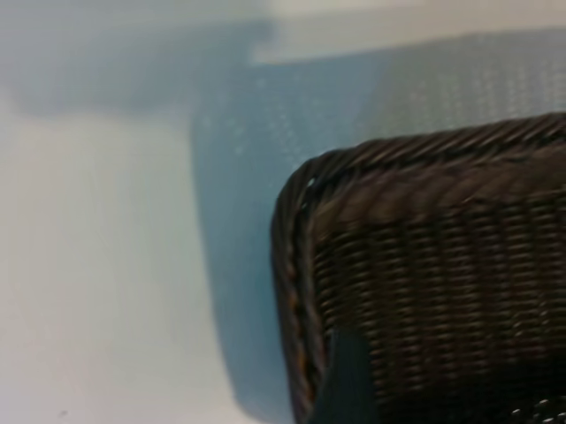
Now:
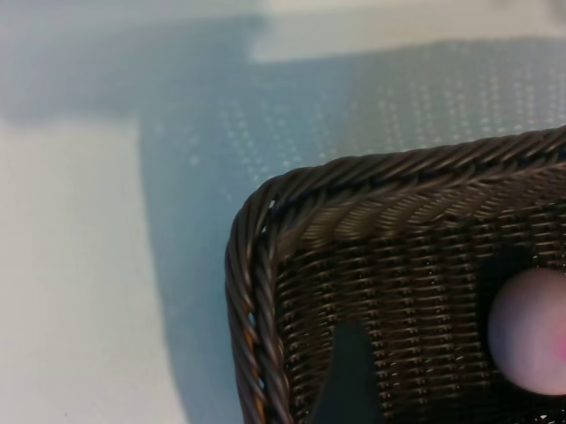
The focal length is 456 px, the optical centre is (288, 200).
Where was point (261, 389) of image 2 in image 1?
[302, 346]
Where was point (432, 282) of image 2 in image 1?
[462, 263]
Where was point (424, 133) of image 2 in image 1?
[452, 122]
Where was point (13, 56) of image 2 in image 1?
[81, 59]
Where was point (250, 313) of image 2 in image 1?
[292, 279]
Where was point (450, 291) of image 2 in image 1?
[479, 272]
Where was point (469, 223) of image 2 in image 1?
[496, 205]
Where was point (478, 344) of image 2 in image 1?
[507, 323]
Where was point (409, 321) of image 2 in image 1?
[440, 299]
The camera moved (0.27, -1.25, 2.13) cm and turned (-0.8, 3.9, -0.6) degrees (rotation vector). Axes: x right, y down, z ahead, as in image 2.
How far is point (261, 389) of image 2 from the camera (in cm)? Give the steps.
Same point in image 1: (302, 346)
Lens distortion: small
Corrected for the turn = (302, 346) rotated by (0.8, -3.9, 0.6) degrees = (269, 339)
Shift in y = 339 - 389 = -50 px
Pixels from centre = 339 - 200 = 139 px
Depth = (focal length × move down - pixels from centre × move ahead) / shift = (456 × (-1.25) - 139 × 2.13) / (-50) = (-570 - 296.07) / (-50) = -866.07 / (-50) = 17.3 cm
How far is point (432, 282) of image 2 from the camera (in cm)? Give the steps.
Same point in image 1: (462, 263)
Lens distortion: small
Corrected for the turn = (462, 263) rotated by (0.8, -3.9, 0.6) degrees = (426, 257)
Shift in y = 257 - 282 = -25 px
Pixels from centre = 257 - 200 = 57 px
Depth = (focal length × move down - pixels from centre × move ahead) / shift = (456 × (-1.25) - 57 × 2.13) / (-25) = (-570 - 121.41) / (-25) = -691.41 / (-25) = 27.7 cm
